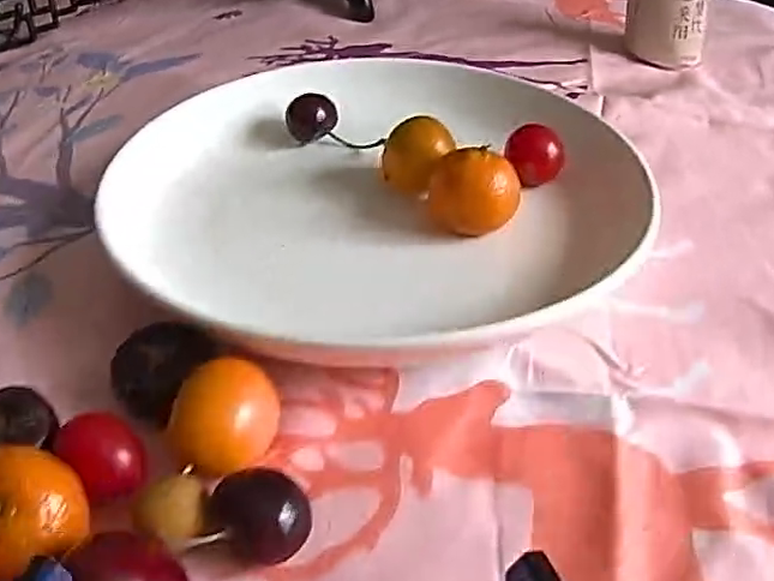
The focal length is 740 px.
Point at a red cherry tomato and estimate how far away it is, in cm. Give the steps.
Location: (107, 455)
Opposite edges: (74, 416), (131, 492)
Span in the image = sqrt((131 - 74)^2 + (492 - 416)^2) = 95 px
True span: about 3.1 cm
Depth = focal length * true span / span in the image = 740 * 3.1 / 95 = 24.1 cm
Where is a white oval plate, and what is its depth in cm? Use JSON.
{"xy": [267, 239], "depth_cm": 33.3}
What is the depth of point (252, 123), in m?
0.401
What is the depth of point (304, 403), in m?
0.268
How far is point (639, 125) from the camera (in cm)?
38.9
